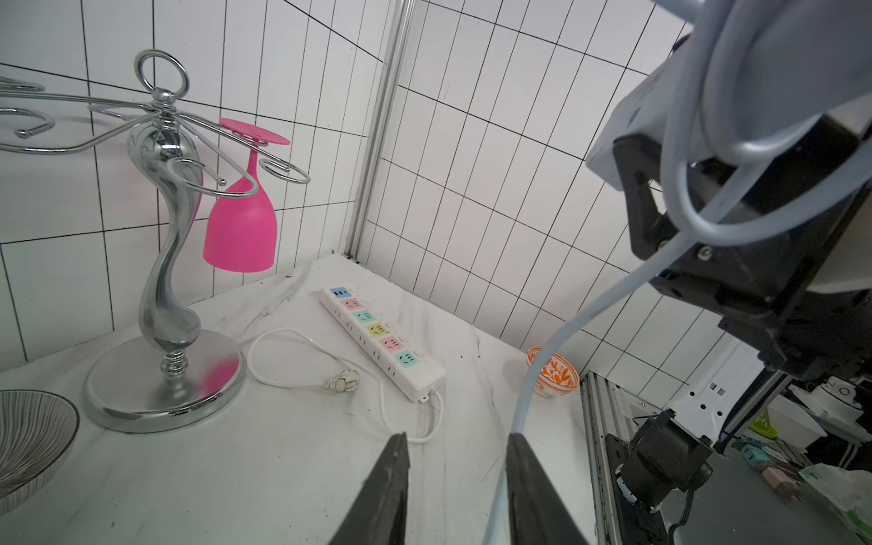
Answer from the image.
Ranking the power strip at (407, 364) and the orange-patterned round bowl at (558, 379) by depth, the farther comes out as the orange-patterned round bowl.
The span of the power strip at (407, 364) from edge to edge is 7.1 cm.
